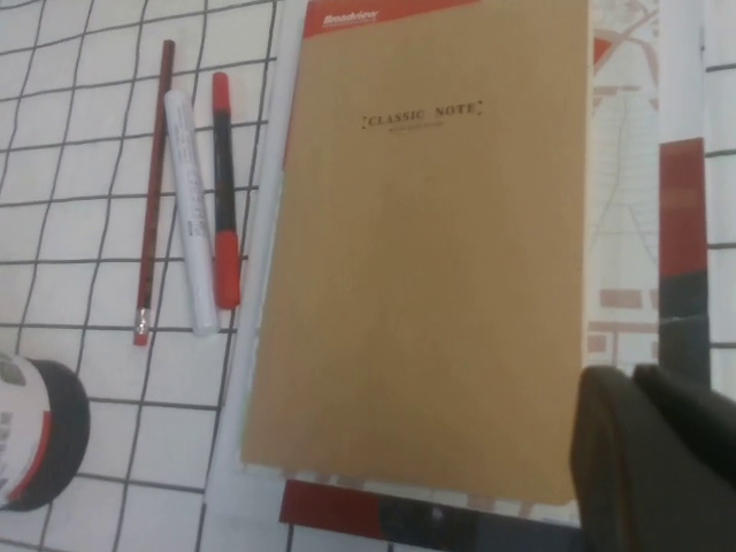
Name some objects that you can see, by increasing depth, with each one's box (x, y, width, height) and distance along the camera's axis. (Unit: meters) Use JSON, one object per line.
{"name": "brown notebook", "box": [243, 0, 347, 503], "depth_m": 0.286}
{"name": "black and white jar", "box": [0, 353, 90, 158], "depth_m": 0.332}
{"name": "red and black marker", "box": [213, 72, 27, 237], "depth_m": 0.360}
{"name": "white marker", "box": [164, 90, 56, 246], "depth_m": 0.370}
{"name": "red pencil", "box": [133, 40, 42, 306], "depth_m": 0.390}

